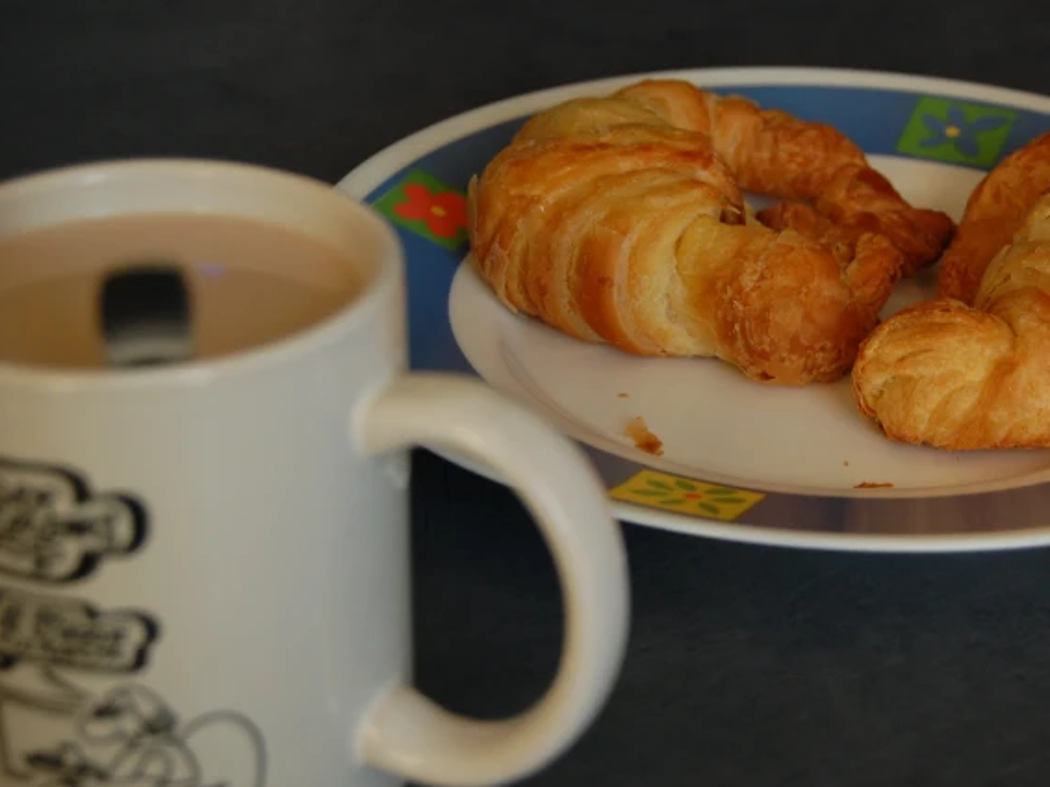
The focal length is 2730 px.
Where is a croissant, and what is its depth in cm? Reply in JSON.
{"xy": [692, 232], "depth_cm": 61.8}
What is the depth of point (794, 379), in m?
0.605
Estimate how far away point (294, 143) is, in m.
0.756
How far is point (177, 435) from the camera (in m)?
0.394
